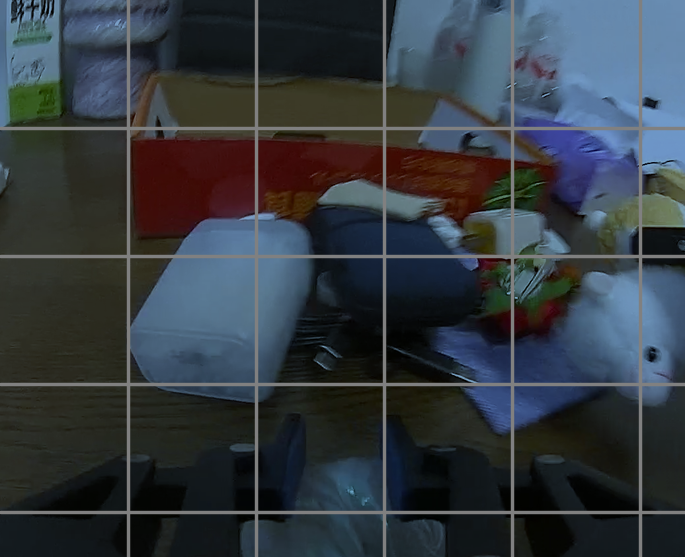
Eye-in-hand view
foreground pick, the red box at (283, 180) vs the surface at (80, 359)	surface at (80, 359)
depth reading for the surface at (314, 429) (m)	0.206
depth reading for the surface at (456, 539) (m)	0.066
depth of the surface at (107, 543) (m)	0.060
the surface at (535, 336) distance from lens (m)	0.280
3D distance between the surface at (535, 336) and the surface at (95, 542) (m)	0.268
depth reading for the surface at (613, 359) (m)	0.194
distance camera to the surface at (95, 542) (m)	0.059
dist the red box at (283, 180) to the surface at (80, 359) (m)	0.172
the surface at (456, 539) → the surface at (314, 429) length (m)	0.145
